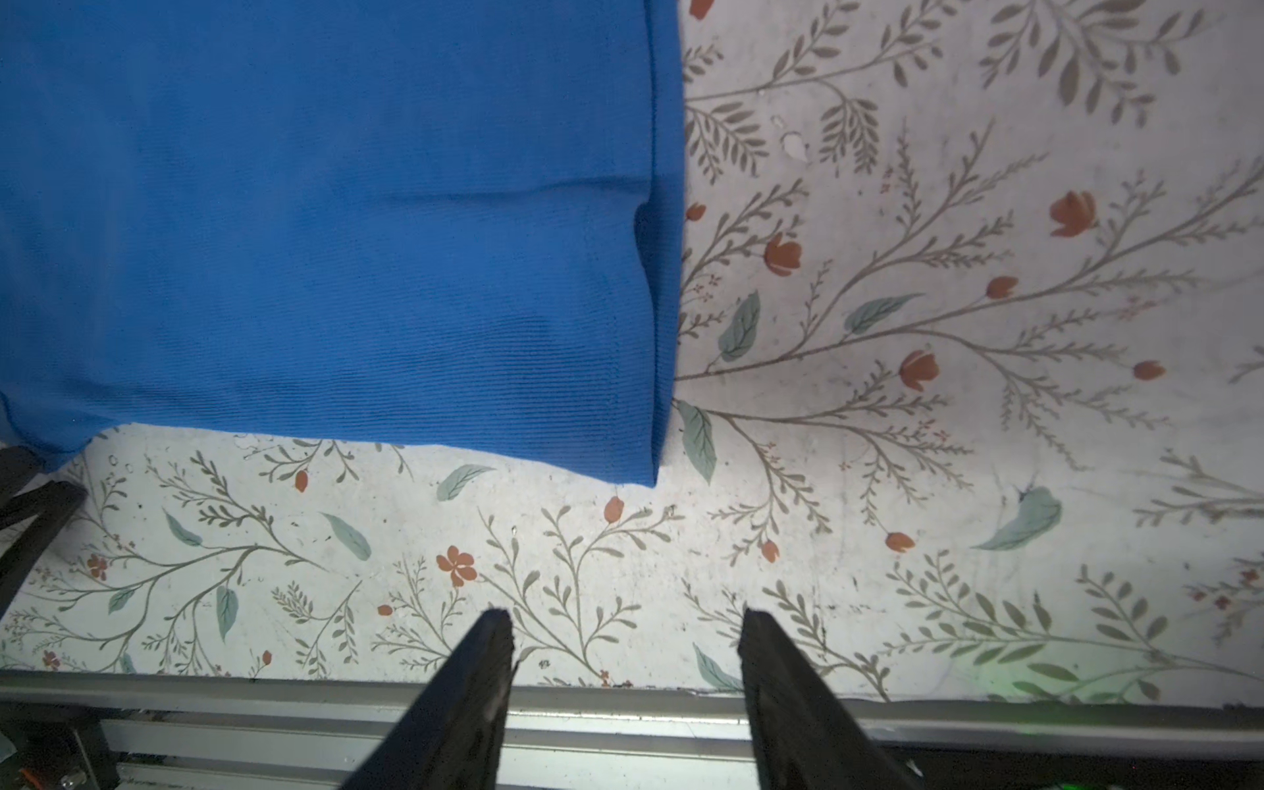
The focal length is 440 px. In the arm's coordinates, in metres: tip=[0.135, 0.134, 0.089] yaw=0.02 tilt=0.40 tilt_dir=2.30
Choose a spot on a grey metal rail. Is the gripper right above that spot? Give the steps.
Grey metal rail: pixel (274, 711)
Going straight down, the gripper lands at: (679, 489)
Error right in the picture ~ -0.219 m
Error up in the picture ~ -0.139 m
Picture right, in the arm's axes = (cos(yaw), sin(yaw)) = (cos(0.02), sin(0.02)) = (1.000, 0.020)
Picture up, in the arm's axes = (-sin(yaw), cos(yaw)) = (-0.020, 1.000)
Move = error right * picture right + error up * picture up = -0.219 * (1.000, 0.020) + (-0.139) * (-0.020, 1.000) = (-0.216, -0.143) m
Target = tip + move = (0.135, 0.134) + (-0.216, -0.143) = (-0.081, -0.009) m
Length of the move = sqrt((-0.216)**2 + (-0.143)**2) = 0.259 m
Lined up (within 0.02 m)? 0.259 >= 0.02, so no
